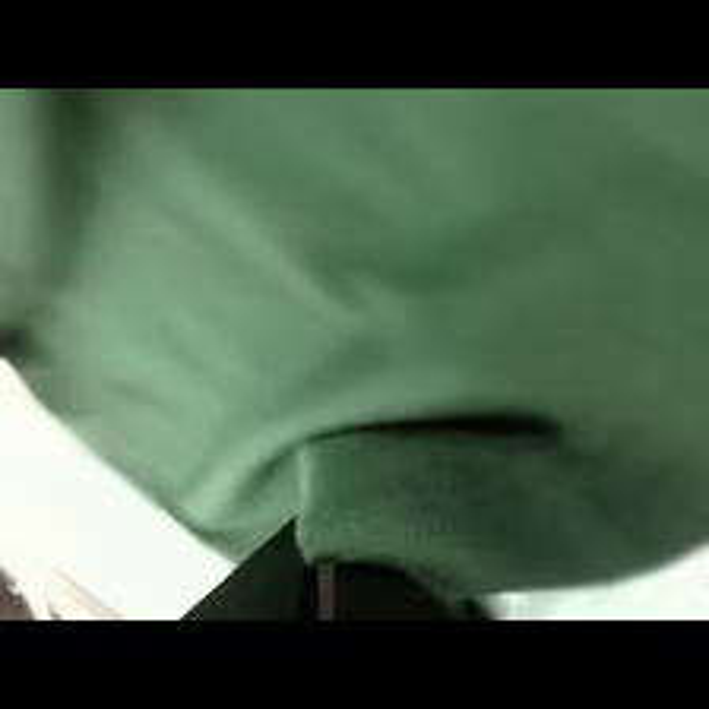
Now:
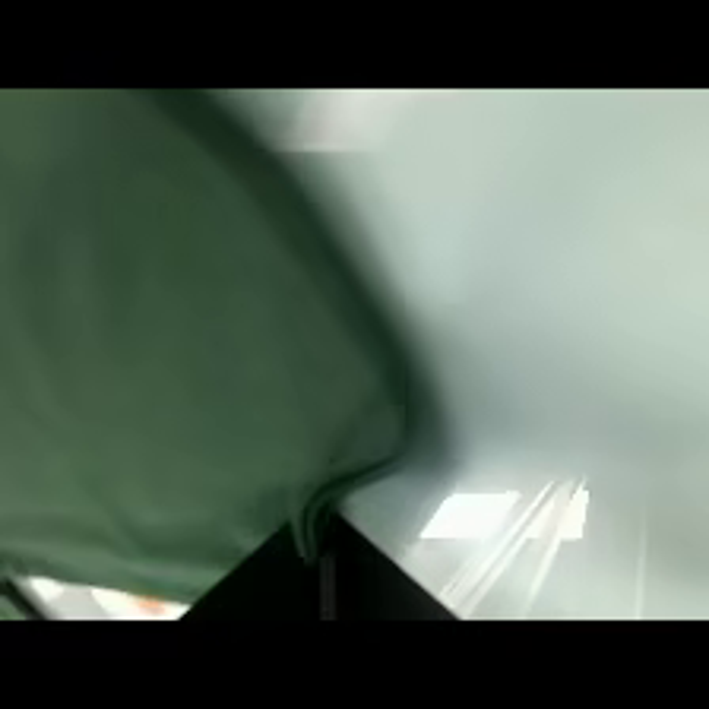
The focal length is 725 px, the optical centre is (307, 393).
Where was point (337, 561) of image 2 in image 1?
on the gripper
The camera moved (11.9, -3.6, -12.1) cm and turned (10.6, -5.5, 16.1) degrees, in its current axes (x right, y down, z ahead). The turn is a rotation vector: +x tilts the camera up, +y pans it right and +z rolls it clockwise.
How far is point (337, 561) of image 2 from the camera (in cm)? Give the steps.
Match in image 1: it moves with the camera, so can't triangulate
Depth by eye ≈ 16.2 cm
